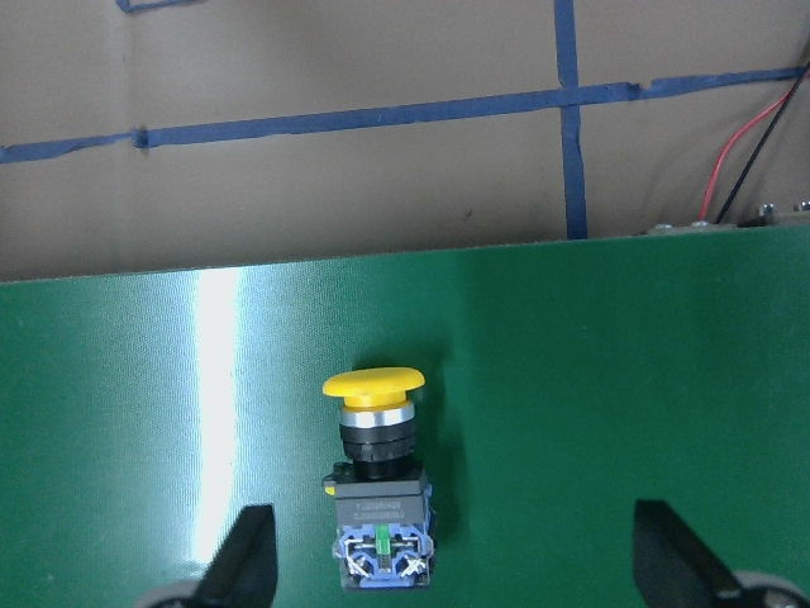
### left shift needed to align gripper with the yellow button seen at (367, 389)? (yes/no)
yes

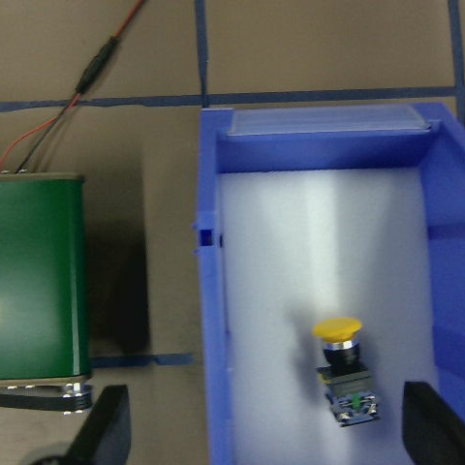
### left shift needed to align gripper with the yellow button? (yes/no)
no

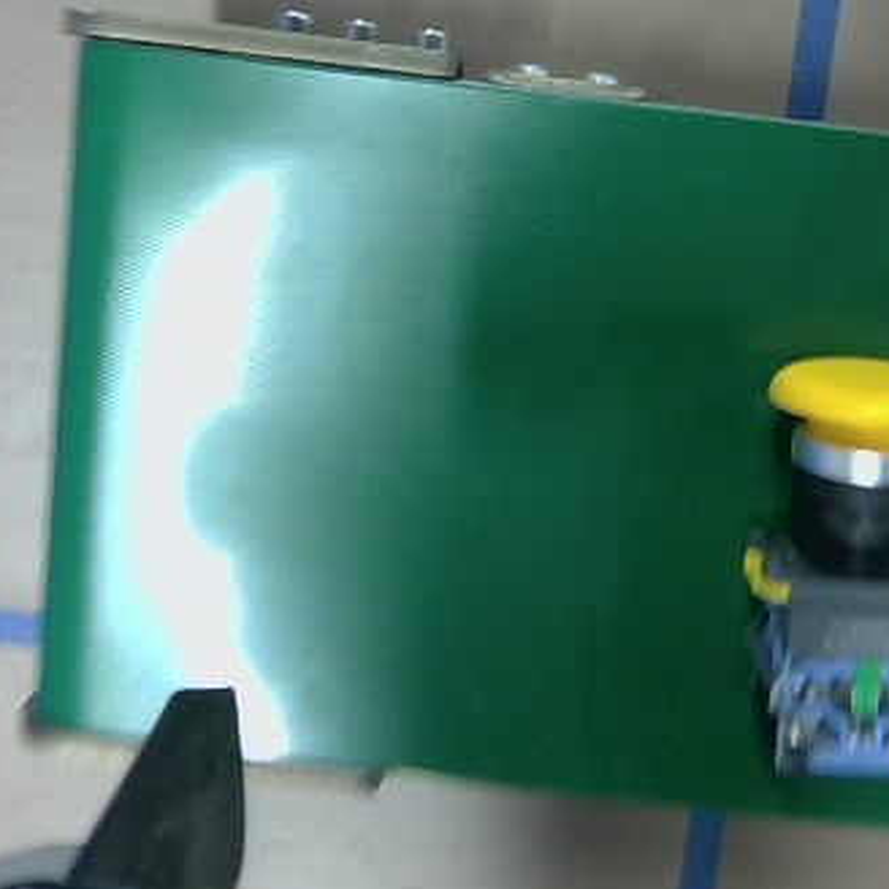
### left shift needed to align gripper with the yellow button? (yes/no)
no

